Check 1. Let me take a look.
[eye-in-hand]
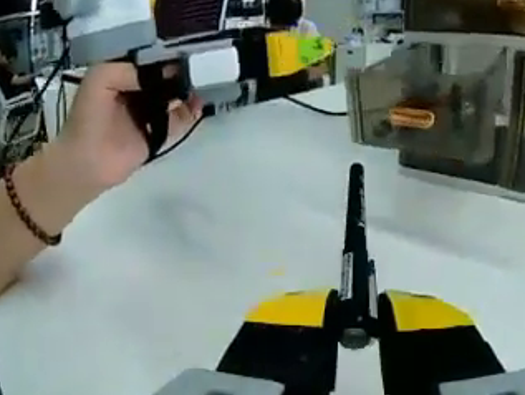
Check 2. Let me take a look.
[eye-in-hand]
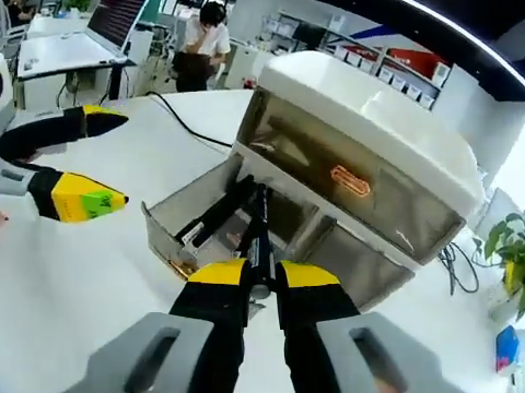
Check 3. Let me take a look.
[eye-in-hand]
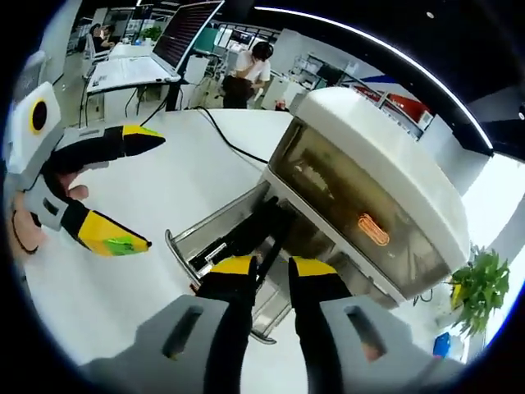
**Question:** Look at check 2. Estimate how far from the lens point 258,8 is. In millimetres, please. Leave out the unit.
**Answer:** 4222

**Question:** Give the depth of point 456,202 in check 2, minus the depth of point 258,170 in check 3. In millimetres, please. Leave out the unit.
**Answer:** -284

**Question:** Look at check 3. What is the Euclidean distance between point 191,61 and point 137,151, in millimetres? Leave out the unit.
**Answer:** 1979

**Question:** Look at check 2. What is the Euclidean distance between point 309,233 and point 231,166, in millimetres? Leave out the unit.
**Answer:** 101

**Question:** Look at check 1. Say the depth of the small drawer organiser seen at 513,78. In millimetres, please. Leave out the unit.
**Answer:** 228

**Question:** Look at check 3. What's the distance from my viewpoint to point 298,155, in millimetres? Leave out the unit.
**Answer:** 152

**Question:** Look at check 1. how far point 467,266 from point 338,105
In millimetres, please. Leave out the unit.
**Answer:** 537

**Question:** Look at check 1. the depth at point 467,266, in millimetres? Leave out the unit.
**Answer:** 208

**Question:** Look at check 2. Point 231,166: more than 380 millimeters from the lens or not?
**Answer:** no

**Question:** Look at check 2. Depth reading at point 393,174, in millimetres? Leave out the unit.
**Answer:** 157

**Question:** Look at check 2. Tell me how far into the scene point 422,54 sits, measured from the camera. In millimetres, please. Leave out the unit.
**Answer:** 3229

